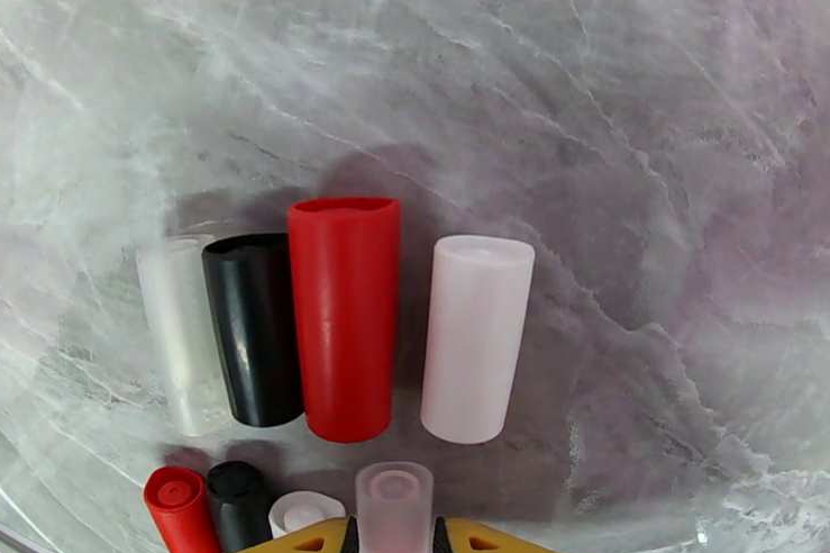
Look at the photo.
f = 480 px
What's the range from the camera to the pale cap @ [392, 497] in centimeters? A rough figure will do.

About 9 cm

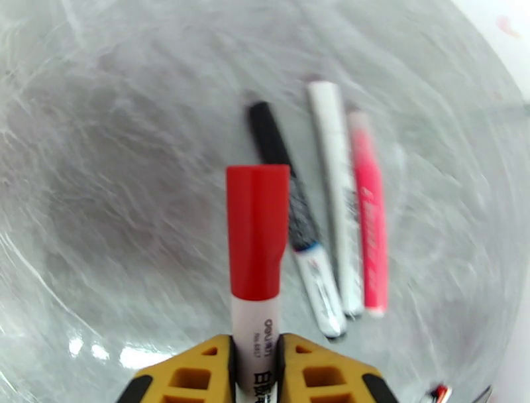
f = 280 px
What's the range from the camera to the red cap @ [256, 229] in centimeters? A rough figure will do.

About 7 cm

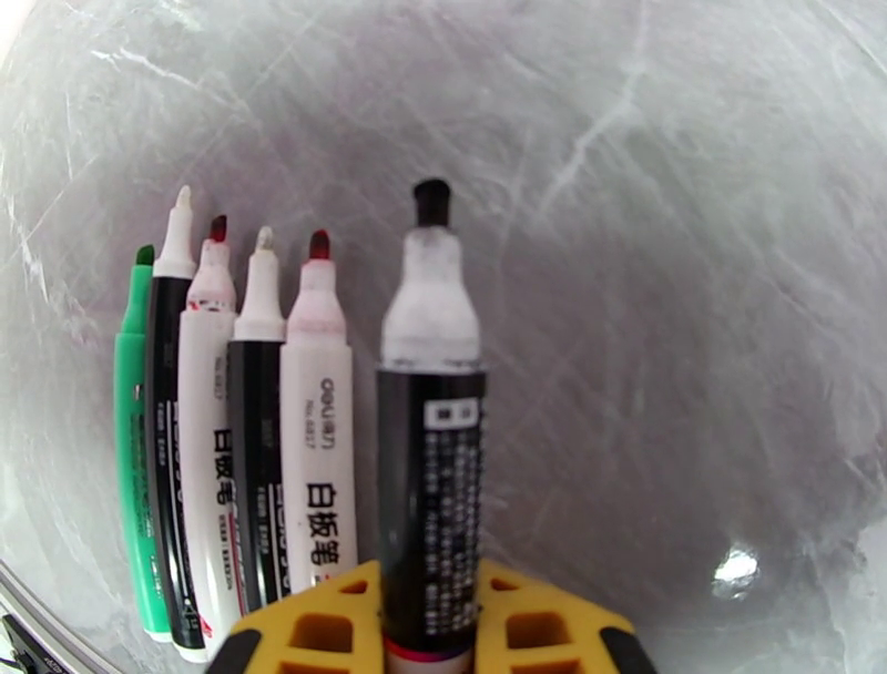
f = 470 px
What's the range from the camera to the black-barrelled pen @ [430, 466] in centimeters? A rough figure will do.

About 6 cm

